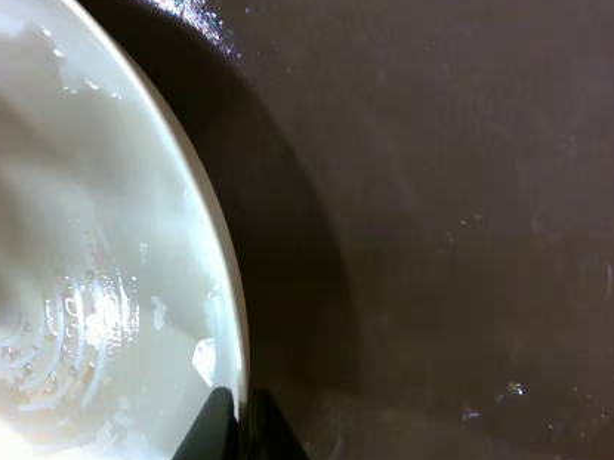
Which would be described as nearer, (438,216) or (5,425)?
(438,216)

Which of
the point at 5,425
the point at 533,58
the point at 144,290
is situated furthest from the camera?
the point at 5,425

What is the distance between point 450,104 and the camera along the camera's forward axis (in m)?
0.089

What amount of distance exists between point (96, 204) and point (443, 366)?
0.081 metres

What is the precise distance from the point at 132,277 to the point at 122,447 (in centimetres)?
4.9

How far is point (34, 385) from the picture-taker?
0.124 metres

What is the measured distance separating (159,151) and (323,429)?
0.072 metres

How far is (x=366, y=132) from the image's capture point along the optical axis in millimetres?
94

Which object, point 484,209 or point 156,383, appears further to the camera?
point 156,383

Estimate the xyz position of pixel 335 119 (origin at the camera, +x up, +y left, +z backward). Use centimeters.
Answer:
(2.2, -0.5, -9.5)

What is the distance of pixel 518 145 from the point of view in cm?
8.8

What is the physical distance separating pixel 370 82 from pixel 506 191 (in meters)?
0.031

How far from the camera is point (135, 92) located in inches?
3.69

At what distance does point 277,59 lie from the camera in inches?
3.76

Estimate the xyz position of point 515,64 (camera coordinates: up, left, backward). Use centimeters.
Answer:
(2.8, -3.4, -8.5)

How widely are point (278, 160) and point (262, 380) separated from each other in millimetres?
51

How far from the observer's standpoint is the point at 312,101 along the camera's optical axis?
9.6 centimetres

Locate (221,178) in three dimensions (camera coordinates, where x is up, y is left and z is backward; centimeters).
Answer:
(1.1, 1.9, -10.4)

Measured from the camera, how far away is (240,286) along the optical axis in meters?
0.103

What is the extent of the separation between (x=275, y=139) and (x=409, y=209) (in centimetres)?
3.0

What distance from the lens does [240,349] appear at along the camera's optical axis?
0.104 m

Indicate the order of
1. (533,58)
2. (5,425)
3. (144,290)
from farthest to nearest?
(5,425) > (144,290) > (533,58)
